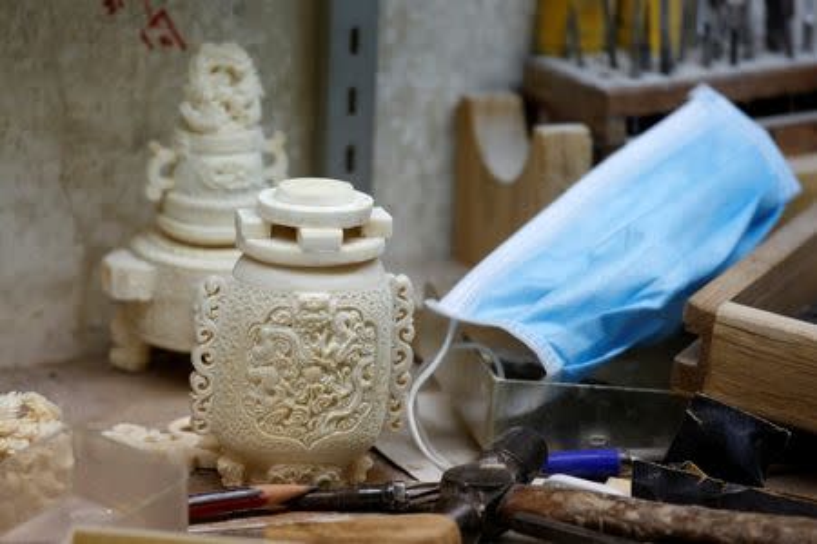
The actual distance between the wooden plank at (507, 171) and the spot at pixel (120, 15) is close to 21.5 centimeters.
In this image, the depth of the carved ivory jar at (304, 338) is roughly 104.8 centimeters.
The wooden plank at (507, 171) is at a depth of 130.8 centimeters.
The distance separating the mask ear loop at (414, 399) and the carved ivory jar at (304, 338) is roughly 12.5 centimeters.
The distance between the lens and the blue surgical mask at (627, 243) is 117.4 centimeters.
